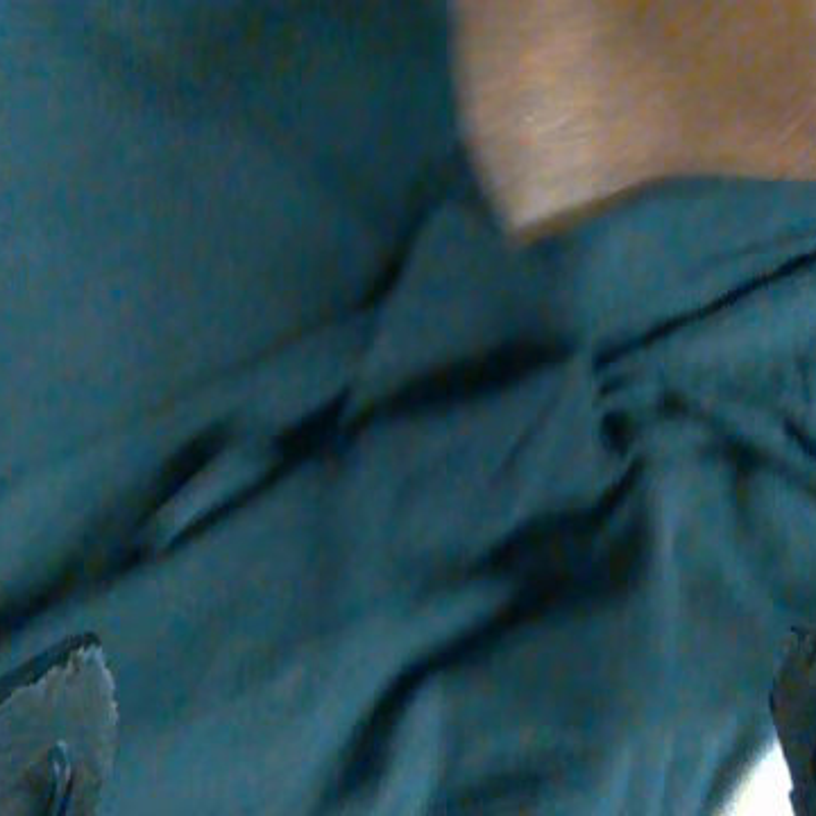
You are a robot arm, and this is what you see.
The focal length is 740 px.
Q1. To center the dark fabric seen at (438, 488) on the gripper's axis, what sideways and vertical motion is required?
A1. left by 3 millimeters; down by 49 millimeters

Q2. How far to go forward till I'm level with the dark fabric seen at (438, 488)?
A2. 122 millimeters

